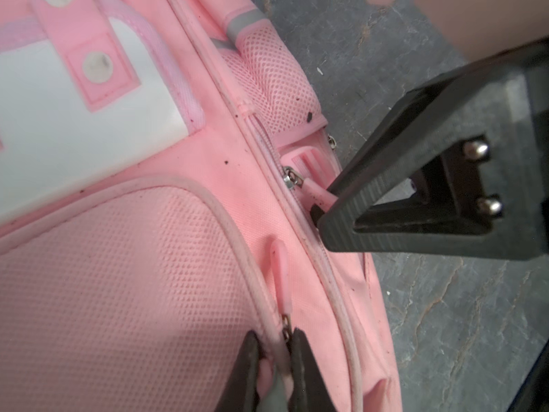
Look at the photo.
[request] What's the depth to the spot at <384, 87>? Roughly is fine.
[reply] 10in
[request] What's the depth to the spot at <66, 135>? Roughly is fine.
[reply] 4in
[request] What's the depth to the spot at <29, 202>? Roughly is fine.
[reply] 4in
